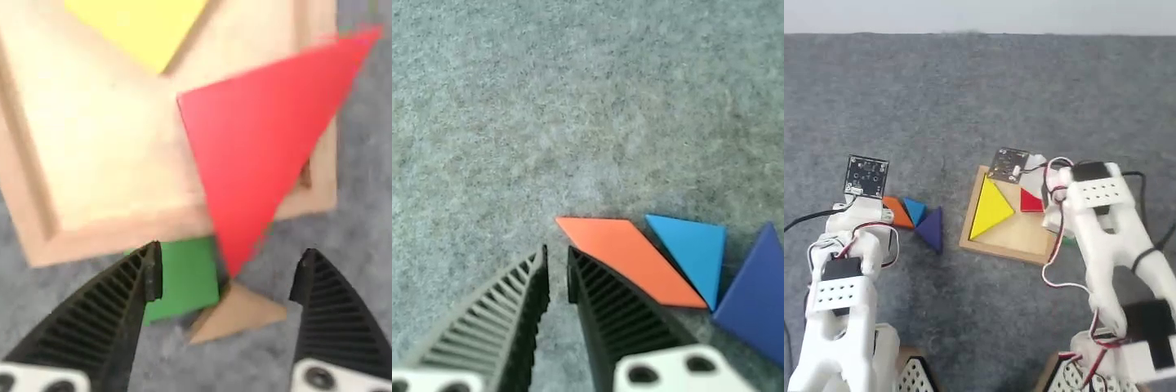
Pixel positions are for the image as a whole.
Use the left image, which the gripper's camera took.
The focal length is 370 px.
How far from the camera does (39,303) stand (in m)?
0.15

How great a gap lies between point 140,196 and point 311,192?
0.07 meters

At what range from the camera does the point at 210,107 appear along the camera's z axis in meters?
0.12

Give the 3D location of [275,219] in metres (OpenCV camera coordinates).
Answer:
(0.032, 0.009, 0.147)

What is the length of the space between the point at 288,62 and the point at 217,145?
0.111ft

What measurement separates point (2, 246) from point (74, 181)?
0.04m

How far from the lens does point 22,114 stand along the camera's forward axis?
0.12m

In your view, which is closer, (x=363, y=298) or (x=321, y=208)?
(x=321, y=208)

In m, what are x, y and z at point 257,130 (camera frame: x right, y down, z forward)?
(0.021, -0.022, 0.123)

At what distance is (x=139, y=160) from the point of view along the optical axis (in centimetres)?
13.6

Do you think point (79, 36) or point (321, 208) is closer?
point (79, 36)

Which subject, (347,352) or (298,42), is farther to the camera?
(298,42)

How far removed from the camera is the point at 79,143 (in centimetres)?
13.1

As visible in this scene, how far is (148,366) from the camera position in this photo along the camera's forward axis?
0.17 m

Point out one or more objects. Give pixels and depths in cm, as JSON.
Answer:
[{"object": "tray", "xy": [108, 233], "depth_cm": 13.9}, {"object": "red triangle", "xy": [265, 139], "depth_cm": 12.4}]

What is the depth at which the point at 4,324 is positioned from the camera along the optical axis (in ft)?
0.51

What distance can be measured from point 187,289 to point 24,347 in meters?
0.08

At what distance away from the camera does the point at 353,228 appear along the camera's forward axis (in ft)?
0.54
